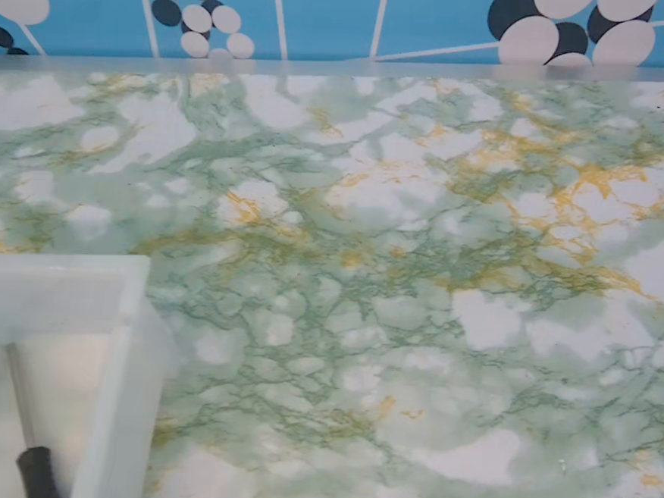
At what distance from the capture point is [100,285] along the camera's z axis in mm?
276

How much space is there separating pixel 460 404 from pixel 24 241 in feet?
1.042

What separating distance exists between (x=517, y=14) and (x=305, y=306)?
316mm

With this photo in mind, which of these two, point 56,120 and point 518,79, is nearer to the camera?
point 56,120

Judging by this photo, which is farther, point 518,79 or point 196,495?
point 518,79

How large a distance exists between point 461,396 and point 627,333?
122mm

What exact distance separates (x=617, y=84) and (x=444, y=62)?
0.511 feet

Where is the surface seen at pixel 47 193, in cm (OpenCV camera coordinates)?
(-21.0, -3.8, 39.3)

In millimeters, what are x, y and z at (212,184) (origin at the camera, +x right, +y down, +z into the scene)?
(-89, -45, 396)

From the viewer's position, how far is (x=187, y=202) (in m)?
0.389

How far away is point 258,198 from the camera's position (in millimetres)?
390

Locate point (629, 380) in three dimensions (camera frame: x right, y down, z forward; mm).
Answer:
(191, 79, 312)

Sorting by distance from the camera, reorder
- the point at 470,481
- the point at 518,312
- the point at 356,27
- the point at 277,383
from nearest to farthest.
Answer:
the point at 470,481
the point at 277,383
the point at 518,312
the point at 356,27

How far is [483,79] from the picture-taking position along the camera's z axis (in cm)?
45.3

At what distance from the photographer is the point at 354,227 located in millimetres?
376

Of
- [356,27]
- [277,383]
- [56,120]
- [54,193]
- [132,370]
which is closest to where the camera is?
[132,370]

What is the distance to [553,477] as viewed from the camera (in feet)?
0.933

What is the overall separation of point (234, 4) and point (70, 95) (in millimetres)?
156

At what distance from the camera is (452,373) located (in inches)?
12.52

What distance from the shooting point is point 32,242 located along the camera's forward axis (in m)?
0.372

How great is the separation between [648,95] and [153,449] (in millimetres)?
473

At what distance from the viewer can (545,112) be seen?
432 mm

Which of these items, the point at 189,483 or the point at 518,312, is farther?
the point at 518,312
